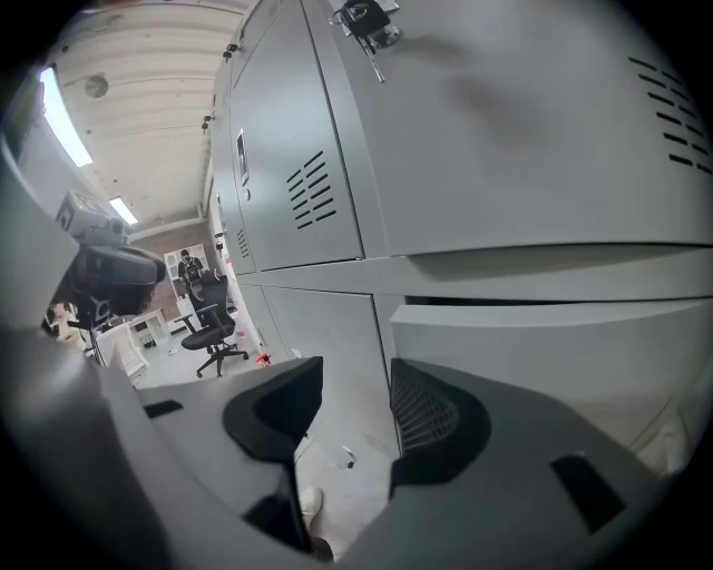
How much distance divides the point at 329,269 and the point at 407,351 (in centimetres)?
10.6

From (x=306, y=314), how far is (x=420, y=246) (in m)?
0.193

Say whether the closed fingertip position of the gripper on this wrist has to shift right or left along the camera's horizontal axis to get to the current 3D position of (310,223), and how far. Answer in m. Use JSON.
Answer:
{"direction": "left", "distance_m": 0.040}

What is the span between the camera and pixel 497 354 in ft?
0.253

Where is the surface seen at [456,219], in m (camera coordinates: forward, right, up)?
(0.072, 0.049, 0.029)

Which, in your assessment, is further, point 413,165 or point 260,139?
point 260,139

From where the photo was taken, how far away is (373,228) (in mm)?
120

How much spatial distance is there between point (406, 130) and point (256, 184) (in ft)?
0.806

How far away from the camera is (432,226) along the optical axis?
80 mm

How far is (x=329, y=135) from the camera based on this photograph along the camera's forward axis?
0.115m

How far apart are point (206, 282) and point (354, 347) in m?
2.356

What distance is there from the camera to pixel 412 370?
81mm

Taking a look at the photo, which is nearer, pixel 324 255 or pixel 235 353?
pixel 324 255

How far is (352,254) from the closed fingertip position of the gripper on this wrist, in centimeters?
8.3

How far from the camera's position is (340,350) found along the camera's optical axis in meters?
0.208

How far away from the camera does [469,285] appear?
0.290 feet

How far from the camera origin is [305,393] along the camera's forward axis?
0.248ft

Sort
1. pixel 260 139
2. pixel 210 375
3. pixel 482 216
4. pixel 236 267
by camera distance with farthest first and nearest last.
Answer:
pixel 210 375
pixel 236 267
pixel 260 139
pixel 482 216

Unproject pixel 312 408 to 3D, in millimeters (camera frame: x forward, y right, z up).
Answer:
(80, -24, -72)

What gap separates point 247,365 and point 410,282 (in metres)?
2.073

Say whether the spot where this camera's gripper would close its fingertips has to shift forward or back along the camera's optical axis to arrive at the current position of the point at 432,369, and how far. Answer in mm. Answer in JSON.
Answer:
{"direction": "back", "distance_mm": 28}

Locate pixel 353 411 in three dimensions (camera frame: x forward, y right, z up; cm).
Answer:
(25.8, -0.3, -23.7)

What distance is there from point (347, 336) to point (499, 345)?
148 mm

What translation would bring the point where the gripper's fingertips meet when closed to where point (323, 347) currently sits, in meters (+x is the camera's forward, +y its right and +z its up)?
(0.131, -0.041, -0.048)

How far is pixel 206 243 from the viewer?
3.448 m

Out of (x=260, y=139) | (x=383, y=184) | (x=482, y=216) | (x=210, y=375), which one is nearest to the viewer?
(x=482, y=216)

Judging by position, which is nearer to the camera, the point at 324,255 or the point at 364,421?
the point at 324,255
